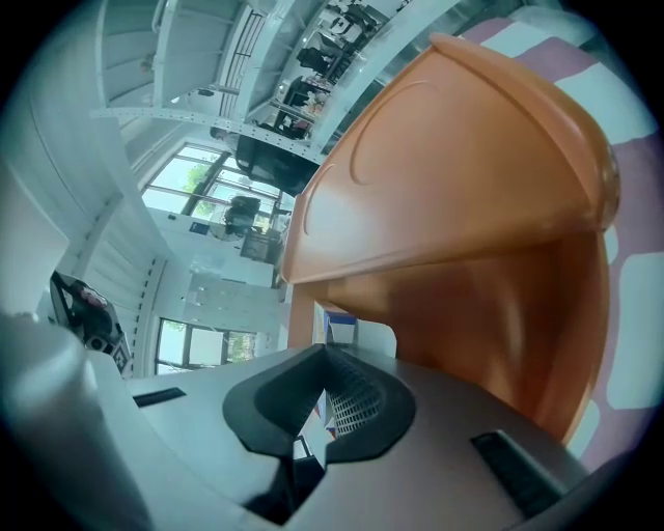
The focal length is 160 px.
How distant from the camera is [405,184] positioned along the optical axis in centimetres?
6.8

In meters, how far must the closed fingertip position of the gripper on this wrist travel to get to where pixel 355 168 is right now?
0.13

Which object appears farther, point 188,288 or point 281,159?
point 188,288

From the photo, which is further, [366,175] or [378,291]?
[378,291]

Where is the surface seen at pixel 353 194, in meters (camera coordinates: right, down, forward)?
(0.016, -0.052, 0.108)

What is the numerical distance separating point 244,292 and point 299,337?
308.2cm

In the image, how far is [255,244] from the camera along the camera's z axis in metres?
3.40

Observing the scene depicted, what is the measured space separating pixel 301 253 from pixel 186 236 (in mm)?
4104

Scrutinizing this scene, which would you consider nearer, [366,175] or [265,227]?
[366,175]

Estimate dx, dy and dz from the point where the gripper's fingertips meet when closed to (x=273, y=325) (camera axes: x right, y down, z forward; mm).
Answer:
(-1108, 1099, 2733)

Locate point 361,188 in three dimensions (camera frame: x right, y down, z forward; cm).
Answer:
(2.1, -5.3, 10.0)

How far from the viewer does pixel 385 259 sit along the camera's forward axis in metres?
0.07

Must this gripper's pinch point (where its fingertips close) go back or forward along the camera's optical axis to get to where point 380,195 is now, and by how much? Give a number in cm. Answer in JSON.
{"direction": "back", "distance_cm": 2.4}

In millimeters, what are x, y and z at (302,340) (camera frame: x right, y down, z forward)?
(-40, 106, 208)

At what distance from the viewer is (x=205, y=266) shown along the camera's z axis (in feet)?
8.77

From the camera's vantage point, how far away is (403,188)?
6.9 cm

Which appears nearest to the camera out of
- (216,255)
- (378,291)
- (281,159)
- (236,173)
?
(378,291)

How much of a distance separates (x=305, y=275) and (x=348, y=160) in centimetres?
11.8

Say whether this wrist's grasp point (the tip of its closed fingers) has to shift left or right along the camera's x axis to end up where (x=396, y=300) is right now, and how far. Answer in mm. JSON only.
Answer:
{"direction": "right", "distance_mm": 65}

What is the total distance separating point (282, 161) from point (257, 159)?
0.22 meters

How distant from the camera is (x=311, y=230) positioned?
17.2 centimetres

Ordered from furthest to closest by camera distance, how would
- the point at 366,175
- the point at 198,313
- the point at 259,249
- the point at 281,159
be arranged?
the point at 259,249
the point at 198,313
the point at 281,159
the point at 366,175

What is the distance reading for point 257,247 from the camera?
3.40 meters

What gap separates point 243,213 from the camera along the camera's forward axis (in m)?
3.51

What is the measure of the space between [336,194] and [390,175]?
0.06 meters

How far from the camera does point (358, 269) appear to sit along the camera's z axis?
0.09 meters

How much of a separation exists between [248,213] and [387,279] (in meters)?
4.26
